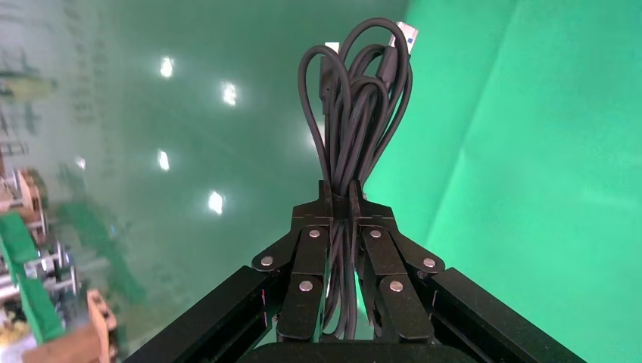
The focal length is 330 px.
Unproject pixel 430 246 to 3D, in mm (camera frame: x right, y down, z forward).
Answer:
(138, 78, 420)

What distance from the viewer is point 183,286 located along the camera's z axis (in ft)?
2.925

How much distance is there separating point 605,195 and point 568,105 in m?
0.090

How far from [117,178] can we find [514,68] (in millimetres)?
1076

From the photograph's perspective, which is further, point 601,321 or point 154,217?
point 154,217

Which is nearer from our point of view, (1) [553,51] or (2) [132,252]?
(1) [553,51]

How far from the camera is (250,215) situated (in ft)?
2.084

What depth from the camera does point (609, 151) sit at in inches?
11.51

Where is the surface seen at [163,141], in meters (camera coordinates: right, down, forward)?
(-0.376, -0.106, 0.782)

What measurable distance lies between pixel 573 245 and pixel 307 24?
0.415 m

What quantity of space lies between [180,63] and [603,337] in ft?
2.546

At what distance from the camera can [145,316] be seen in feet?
3.717

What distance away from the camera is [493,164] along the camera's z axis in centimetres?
35.3

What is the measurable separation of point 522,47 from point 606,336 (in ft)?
0.978

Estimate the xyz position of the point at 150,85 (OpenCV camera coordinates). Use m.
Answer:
(-0.402, -0.234, 0.767)

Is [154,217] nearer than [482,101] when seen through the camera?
No

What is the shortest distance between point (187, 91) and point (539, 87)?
2.011ft

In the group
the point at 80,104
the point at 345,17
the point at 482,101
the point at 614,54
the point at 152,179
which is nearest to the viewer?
the point at 614,54

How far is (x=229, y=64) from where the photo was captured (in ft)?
1.893

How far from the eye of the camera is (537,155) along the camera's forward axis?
32.6 centimetres

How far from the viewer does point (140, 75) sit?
78.2 cm

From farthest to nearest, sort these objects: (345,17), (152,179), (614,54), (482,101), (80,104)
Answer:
1. (80,104)
2. (152,179)
3. (345,17)
4. (482,101)
5. (614,54)

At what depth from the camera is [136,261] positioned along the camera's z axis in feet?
3.514
